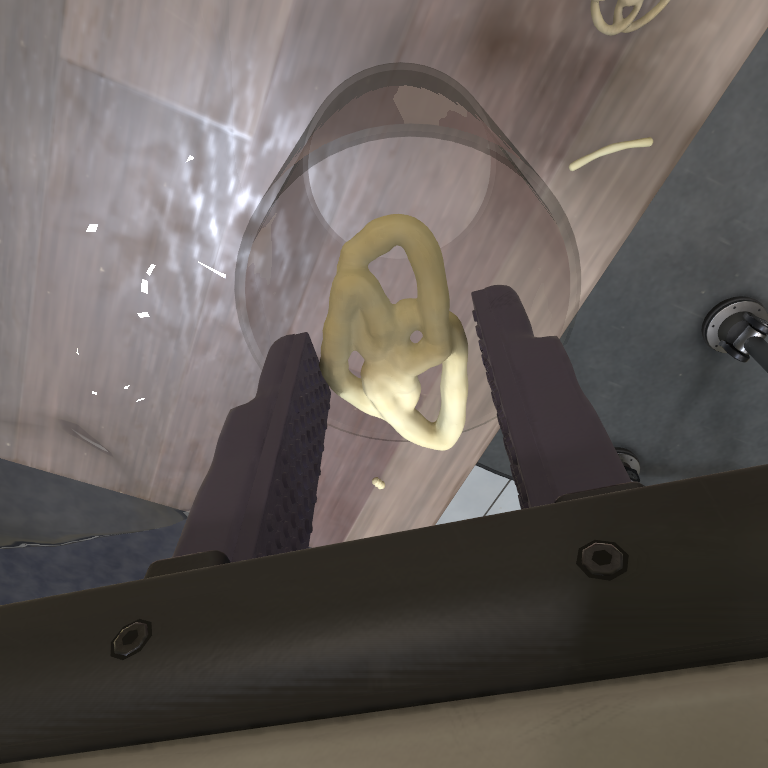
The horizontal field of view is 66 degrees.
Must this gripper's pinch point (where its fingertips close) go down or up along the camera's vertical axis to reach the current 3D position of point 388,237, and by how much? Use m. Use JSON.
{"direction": "up", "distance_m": 0.022}

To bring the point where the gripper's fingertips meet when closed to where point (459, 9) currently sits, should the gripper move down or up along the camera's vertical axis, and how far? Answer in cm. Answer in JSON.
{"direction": "up", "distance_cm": 16.1}

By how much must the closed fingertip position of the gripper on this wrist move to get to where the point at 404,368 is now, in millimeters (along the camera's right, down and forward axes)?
(2, 6, -7)

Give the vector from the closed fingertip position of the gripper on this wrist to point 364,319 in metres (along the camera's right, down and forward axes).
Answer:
(-0.008, -0.005, -0.012)

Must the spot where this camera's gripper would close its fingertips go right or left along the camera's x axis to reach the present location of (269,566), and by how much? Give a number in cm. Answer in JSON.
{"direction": "left", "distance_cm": 1.7}

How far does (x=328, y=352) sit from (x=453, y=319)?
32 mm

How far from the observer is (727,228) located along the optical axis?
0.88 meters

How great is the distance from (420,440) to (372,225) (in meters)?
0.06

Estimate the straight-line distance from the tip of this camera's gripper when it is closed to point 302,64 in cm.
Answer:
19.9

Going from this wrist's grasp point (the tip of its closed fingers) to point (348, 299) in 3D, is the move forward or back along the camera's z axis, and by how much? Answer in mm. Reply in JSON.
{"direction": "back", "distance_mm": 18}

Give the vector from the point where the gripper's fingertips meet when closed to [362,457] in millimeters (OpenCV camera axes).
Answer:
(-19, 62, 265)

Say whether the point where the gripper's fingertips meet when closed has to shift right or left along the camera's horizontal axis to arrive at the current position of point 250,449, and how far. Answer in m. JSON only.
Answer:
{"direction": "left", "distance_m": 0.029}

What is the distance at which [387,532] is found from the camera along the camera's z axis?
459mm

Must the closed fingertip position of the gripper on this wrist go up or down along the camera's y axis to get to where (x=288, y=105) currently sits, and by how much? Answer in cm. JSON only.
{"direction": "up", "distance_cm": 12.8}

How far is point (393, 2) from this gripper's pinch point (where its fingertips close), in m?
0.20

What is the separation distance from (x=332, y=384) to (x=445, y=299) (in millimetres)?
37

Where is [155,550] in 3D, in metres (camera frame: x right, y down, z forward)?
(-0.494, 0.360, 1.278)

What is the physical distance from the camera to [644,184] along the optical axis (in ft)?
1.03

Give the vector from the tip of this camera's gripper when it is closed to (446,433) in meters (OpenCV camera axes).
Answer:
(0.013, 0.023, 0.006)

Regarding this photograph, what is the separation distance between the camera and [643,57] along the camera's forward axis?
0.921 ft
